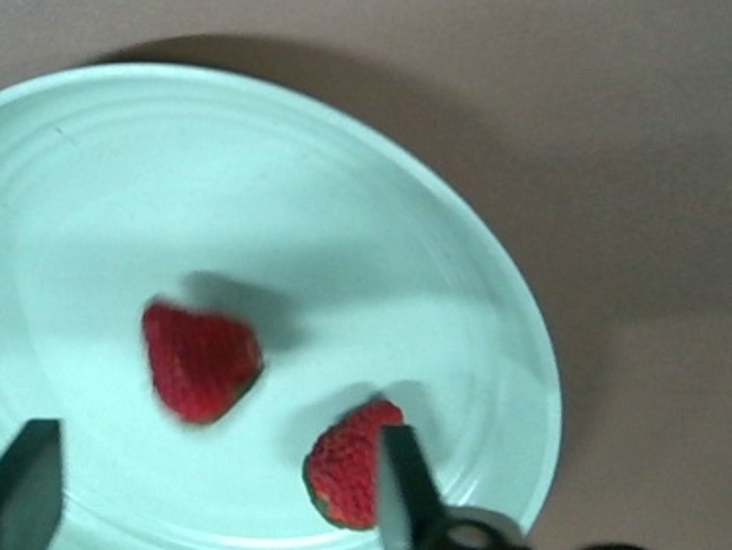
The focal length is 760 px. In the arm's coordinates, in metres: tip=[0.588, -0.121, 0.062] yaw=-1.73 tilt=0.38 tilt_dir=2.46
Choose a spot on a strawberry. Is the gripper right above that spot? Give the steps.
Strawberry: pixel (203, 354)
Where the gripper would land: (274, 321)
Gap right in the image: about -0.016 m
Gap up in the image: about -0.001 m
Image right, in the arm's axes = (cos(yaw), sin(yaw)) = (cos(-1.73), sin(-1.73)) = (-0.159, -0.987)
Image up, in the arm's axes = (-sin(yaw), cos(yaw)) = (0.987, -0.159)
Move = gap right * image right + gap up * image up = -0.016 * (-0.159, -0.987) + (-0.001) * (0.987, -0.159) = (0.002, 0.016) m
New position = tip + move = (0.588, -0.121) + (0.002, 0.016) = (0.590, -0.105) m
Length of the move = sqrt(0.002^2 + 0.016^2) = 0.016 m
Lined up (within 0.02 m)? 0.016 < 0.02, so yes
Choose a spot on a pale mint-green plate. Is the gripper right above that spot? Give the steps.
Pale mint-green plate: pixel (93, 189)
Where the gripper would land: (274, 321)
Gap right in the image: about -0.051 m
Gap up in the image: about 0.038 m
Image right, in the arm's axes = (cos(yaw), sin(yaw)) = (cos(-1.73), sin(-1.73)) = (-0.159, -0.987)
Image up, in the arm's axes = (-sin(yaw), cos(yaw)) = (0.987, -0.159)
Move = gap right * image right + gap up * image up = -0.051 * (-0.159, -0.987) + 0.038 * (0.987, -0.159) = (0.046, 0.044) m
New position = tip + move = (0.588, -0.121) + (0.046, 0.044) = (0.634, -0.077) m
Length of the move = sqrt(0.046^2 + 0.044^2) = 0.064 m
Lined up (within 0.02 m)? 0.064 >= 0.02, so no
